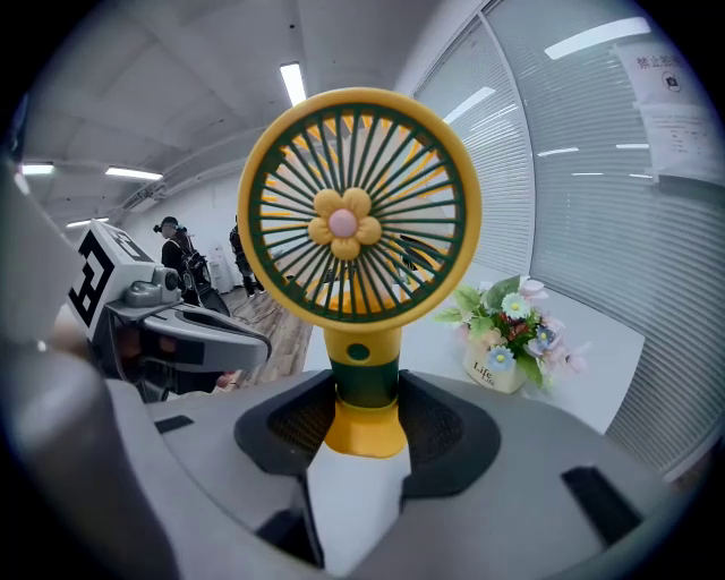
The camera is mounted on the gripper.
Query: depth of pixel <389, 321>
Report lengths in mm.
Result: Estimated at 69mm.
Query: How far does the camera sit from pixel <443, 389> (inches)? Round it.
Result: Depth: 3in.
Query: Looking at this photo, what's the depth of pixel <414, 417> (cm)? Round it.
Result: Close to 8cm.
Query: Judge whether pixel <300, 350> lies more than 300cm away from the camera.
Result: No
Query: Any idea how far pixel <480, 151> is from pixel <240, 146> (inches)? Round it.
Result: The distance is about 169in.
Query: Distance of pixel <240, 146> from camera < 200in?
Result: Yes
